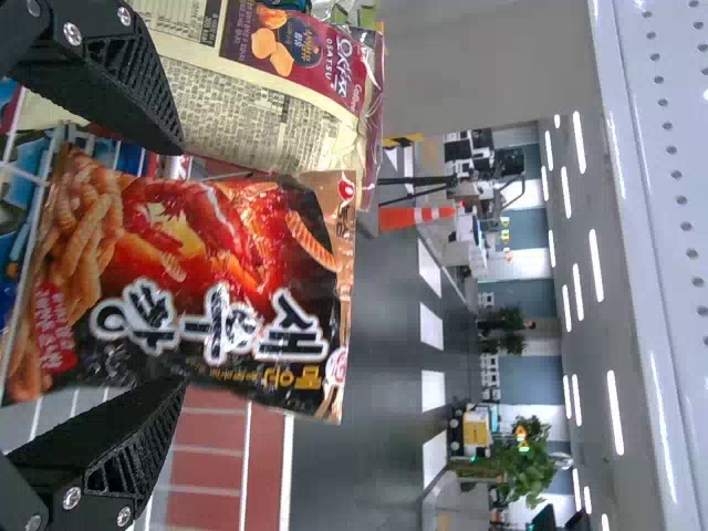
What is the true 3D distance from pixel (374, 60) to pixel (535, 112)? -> 77.1 inches.
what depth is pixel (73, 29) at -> 3.6 inches.
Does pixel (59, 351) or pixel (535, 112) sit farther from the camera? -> Pixel (535, 112).
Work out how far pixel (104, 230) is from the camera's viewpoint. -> 9.9 inches.
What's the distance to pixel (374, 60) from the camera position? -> 14.4 inches.
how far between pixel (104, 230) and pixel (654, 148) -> 12.8 inches.
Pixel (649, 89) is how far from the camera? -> 10.3 inches.
